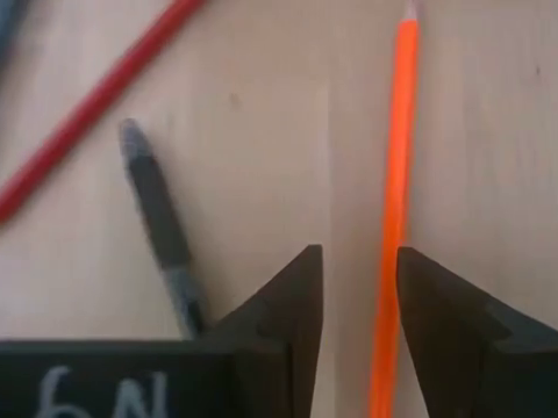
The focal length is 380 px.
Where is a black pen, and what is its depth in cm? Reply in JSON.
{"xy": [164, 226], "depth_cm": 12.8}
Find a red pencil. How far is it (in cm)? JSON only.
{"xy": [84, 122], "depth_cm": 13.8}
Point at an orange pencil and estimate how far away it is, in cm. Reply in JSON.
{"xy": [394, 163], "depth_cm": 12.8}
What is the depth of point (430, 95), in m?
0.132
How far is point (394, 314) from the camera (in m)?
0.124
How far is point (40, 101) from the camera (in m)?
0.145
